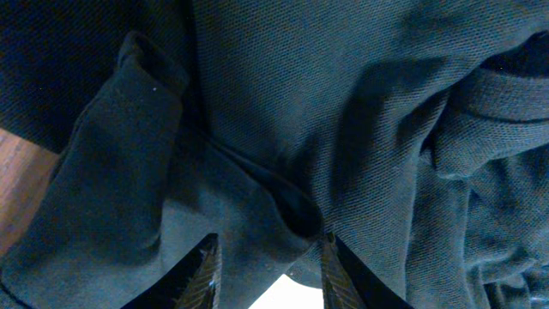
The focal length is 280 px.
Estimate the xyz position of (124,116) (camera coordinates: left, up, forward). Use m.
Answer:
(0.041, 0.010, 0.077)

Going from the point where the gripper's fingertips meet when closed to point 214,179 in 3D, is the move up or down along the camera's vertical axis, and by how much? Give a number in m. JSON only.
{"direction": "up", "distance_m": 0.026}

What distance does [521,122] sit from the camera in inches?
3.36

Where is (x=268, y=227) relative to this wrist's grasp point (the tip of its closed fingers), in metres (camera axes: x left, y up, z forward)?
(0.001, 0.008, 0.006)

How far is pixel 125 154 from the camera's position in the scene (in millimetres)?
80

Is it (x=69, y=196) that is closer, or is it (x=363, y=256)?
(x=69, y=196)

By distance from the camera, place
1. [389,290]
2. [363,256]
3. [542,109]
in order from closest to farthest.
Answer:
[389,290] → [542,109] → [363,256]

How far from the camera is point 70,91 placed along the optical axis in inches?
3.37

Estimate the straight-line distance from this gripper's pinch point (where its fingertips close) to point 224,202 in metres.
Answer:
0.03

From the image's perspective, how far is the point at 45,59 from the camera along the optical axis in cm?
8.0

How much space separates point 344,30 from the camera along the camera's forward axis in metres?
0.09

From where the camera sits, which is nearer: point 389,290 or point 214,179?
point 389,290

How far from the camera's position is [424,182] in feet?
0.38

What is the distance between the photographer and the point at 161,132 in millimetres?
81

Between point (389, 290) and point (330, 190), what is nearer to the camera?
point (389, 290)

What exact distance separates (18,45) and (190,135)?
0.173 feet

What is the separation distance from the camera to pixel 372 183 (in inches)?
3.82

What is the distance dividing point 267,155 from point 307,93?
0.084 ft

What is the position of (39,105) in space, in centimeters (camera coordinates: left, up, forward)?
(7.1, 1.5, 8.4)

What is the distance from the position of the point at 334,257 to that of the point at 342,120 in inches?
1.84

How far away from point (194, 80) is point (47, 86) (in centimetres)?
4.4

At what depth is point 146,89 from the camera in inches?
2.98

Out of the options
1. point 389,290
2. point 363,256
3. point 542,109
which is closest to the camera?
point 389,290

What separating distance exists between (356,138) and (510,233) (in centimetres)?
8.2

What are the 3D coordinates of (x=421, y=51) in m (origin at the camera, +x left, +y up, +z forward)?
(-0.049, 0.033, 0.090)

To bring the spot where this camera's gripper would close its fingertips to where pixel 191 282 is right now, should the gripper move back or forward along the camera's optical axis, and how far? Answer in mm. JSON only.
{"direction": "back", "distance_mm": 32}
